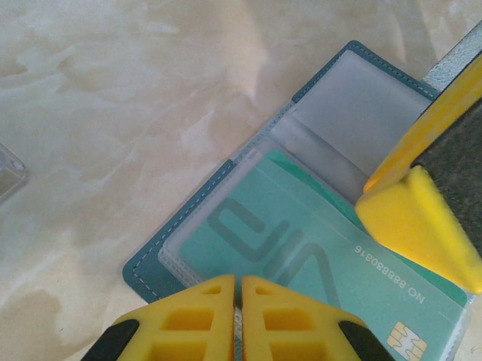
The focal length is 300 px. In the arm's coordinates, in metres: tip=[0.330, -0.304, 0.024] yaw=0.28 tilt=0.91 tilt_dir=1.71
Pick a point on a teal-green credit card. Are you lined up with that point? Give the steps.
Teal-green credit card: pixel (301, 256)
Spot straight below the gripper: (233, 293)
Offset right in the picture ≈ 0.024 m
Offset up in the picture ≈ 0.013 m
Picture right, in the arm's axes = (cos(yaw), sin(yaw)) = (cos(0.28), sin(0.28)) = (0.961, 0.276)
Picture up, in the arm's axes = (-sin(yaw), cos(yaw)) = (-0.276, 0.961)
Move = offset right × picture right + offset up × picture up = 0.024 × (0.961, 0.276) + 0.013 × (-0.276, 0.961) = (0.019, 0.019) m
Goal = tip + move = (0.330, -0.304) + (0.019, 0.019) = (0.349, -0.285) m
Distance to move = √(0.019² + 0.019²) = 0.027 m
Lined up (within 0.02 m)? 0.027 ≥ 0.02, so no
